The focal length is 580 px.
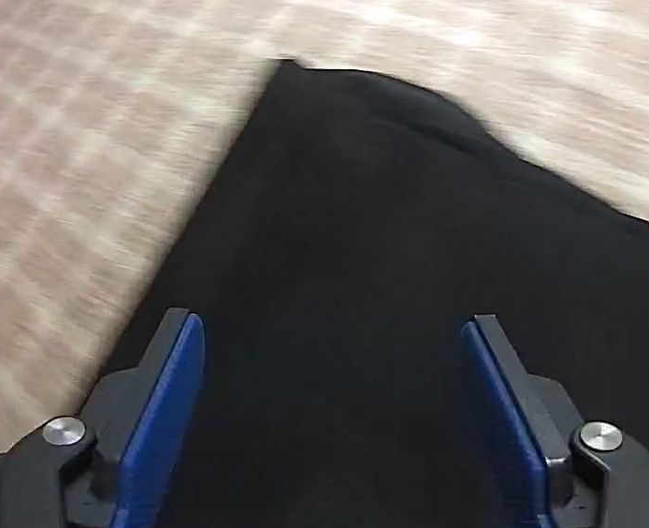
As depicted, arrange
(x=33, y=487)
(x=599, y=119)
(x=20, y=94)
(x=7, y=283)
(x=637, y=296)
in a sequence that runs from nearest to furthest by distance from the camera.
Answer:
(x=33, y=487) < (x=637, y=296) < (x=599, y=119) < (x=7, y=283) < (x=20, y=94)

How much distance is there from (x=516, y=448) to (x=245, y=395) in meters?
0.121

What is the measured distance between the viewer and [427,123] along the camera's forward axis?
8.24 inches

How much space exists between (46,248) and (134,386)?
196mm

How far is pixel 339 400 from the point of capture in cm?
18.2

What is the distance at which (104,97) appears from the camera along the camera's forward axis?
290 millimetres

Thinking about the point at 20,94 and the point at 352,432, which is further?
the point at 20,94

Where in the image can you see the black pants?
(460,364)

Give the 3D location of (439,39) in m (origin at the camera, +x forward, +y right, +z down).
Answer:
(0.243, 0.052, -0.100)

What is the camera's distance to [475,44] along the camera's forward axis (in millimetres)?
237

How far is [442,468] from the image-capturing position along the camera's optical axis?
16.9 centimetres

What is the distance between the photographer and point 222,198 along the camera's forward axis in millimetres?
222

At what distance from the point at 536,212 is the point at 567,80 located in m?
0.075

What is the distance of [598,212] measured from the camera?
0.595ft

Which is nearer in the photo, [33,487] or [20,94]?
[33,487]

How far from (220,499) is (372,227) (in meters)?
0.107

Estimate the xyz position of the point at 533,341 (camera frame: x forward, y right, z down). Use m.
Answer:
(0.174, 0.066, 0.026)

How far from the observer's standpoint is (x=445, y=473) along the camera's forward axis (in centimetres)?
16.8
